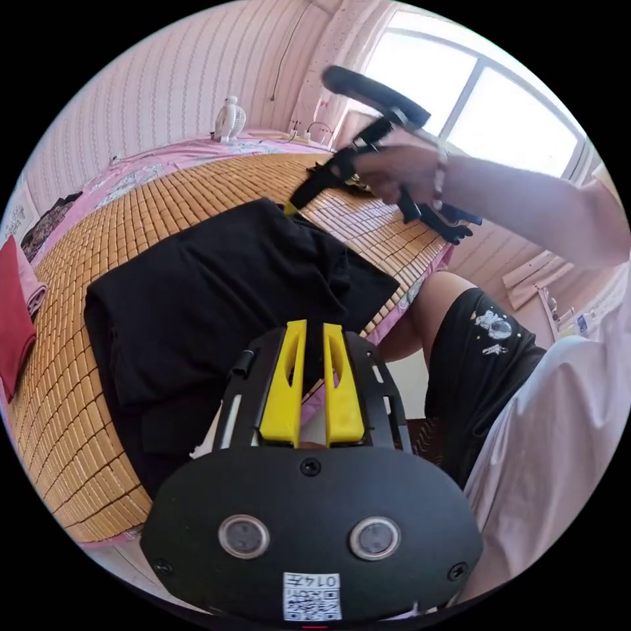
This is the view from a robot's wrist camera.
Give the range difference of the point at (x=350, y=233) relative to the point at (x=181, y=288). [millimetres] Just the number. 179
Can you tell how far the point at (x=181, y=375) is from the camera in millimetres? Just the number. 161
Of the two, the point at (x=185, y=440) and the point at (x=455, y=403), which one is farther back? point at (x=455, y=403)
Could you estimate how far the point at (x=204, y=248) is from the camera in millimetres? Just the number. 250
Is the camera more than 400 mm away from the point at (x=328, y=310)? no
